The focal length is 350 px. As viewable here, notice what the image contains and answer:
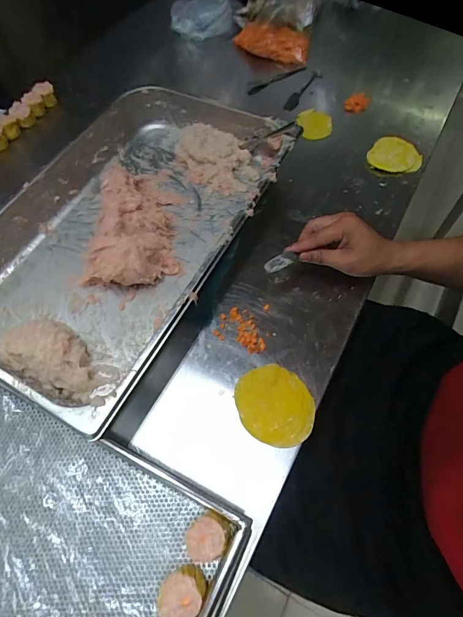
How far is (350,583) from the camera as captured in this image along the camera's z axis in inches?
15.35

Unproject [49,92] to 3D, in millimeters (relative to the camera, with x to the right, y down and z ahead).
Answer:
(-362, -429, 704)

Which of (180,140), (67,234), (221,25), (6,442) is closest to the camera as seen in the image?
(6,442)

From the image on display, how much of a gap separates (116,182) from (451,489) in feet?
1.747

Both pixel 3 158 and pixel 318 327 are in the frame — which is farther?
pixel 3 158

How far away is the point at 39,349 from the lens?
42.3cm

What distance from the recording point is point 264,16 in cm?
83.4

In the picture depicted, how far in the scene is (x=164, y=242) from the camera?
524mm

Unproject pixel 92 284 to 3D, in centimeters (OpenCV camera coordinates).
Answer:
(-20.3, -3.5, 51.6)

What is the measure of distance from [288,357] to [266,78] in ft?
2.131

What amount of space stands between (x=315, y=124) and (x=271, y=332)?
17.24 inches

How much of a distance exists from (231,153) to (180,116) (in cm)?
13.4

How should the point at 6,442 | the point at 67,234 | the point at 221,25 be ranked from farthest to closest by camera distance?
the point at 221,25 > the point at 67,234 > the point at 6,442

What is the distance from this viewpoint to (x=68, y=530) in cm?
35.8

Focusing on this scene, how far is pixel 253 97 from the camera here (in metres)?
0.742

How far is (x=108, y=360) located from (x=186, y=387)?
0.356ft

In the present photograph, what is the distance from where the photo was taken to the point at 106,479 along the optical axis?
0.373 m

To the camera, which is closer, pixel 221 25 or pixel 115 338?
pixel 115 338

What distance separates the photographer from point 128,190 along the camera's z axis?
1.698ft

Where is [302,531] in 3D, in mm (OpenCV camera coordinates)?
(84, 264, 420)

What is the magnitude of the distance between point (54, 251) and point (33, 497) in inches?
13.59

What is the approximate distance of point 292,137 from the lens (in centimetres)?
54.4

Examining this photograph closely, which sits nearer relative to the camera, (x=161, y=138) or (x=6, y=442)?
(x=6, y=442)
